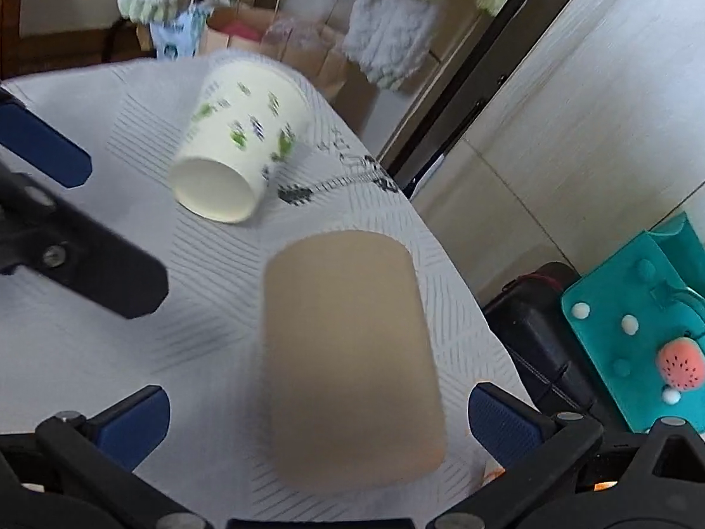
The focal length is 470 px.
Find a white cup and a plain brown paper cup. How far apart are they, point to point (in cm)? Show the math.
White cup: at (250, 116), depth ~ 24.7 cm
Plain brown paper cup: at (356, 408), depth ~ 17.7 cm
Gap across the image ~ 14.9 cm
Depth gap = 24.7 - 17.7 = 7.0 cm
Distance = sqrt(gap across the image**2 + depth gap**2) = sqrt(14.9**2 + 7.0**2) = 16.5 cm
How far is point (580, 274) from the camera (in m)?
0.754
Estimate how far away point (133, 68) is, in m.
0.306
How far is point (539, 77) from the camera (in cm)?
67.9
